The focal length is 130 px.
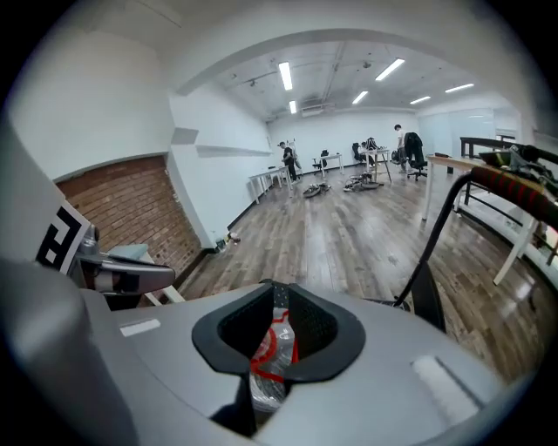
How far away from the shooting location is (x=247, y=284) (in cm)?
106.0

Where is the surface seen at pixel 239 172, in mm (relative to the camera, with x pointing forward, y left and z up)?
(2865, 979, 1122)

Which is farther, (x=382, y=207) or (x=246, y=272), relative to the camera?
(x=382, y=207)

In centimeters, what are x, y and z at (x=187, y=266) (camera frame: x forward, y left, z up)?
(129.6, 111.0, -54.4)

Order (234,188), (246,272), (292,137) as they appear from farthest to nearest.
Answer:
(292,137), (234,188), (246,272)

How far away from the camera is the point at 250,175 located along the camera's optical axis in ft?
11.359

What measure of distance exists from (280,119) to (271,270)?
6516mm

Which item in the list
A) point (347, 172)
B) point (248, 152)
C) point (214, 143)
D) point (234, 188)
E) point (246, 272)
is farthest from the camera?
point (347, 172)

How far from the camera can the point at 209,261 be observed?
1.479m

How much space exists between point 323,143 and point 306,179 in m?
2.203

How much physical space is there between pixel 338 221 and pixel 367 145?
3808mm

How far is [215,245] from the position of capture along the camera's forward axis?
5.280 ft

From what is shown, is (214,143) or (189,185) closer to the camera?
(189,185)

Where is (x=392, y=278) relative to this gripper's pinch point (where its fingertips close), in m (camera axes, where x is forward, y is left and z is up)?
(0.624, -0.815, -0.364)

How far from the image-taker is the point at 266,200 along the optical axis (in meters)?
3.462

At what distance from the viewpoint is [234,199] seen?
257.3 cm

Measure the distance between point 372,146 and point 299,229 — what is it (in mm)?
4121

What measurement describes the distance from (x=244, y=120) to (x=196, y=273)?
13.092ft

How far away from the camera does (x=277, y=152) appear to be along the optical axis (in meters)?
5.868

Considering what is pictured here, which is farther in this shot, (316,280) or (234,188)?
(234,188)

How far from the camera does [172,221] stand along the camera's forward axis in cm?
122.0

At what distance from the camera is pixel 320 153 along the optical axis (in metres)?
5.497

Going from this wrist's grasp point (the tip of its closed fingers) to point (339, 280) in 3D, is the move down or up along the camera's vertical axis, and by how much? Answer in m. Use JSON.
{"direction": "down", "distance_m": 0.394}

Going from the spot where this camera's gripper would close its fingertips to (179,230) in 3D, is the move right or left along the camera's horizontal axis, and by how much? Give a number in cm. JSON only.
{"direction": "left", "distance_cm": 118.3}

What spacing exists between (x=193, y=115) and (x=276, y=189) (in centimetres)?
345.6

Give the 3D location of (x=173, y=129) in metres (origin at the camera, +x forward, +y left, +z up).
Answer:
(0.968, 1.127, 0.963)

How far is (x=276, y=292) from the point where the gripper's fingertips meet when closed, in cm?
74.6
